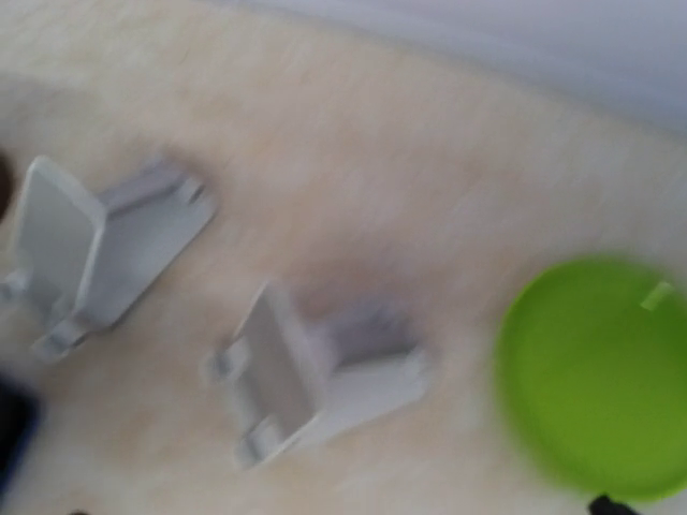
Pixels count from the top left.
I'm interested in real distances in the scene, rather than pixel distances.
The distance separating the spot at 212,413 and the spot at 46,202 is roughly 14.8 cm.
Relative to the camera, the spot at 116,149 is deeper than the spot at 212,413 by 7.4 cm.
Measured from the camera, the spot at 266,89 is 39.9 cm away.
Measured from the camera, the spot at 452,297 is 33.1 cm away.
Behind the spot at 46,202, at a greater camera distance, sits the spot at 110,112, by 11.9 cm.
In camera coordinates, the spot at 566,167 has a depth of 37.3 cm.
